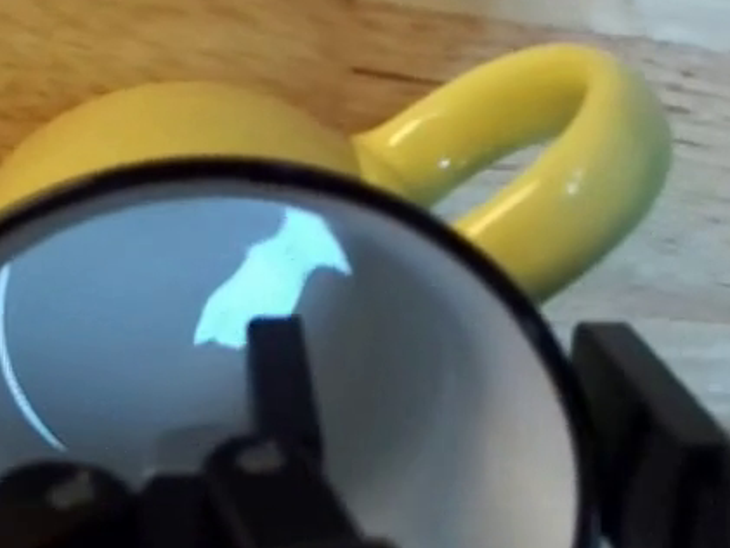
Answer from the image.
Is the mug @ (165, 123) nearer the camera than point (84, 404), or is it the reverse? The mug @ (165, 123).
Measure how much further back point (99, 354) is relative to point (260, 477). 3.8 inches.
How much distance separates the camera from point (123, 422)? 8.8 inches.
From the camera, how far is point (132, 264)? 8.4 inches.
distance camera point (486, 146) 8.1 inches.
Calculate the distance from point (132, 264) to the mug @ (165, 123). 1.4 inches.
